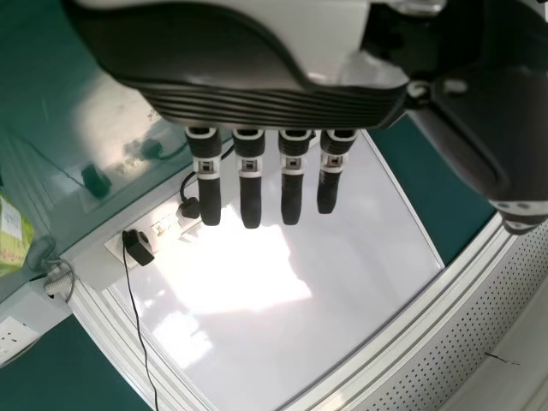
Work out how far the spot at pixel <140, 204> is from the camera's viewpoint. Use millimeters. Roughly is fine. 442 millimetres
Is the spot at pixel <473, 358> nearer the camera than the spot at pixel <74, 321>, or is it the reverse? The spot at pixel <74, 321>
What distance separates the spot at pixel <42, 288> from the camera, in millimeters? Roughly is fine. 429 millimetres
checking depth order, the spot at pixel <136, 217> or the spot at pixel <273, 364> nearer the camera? The spot at pixel <136, 217>
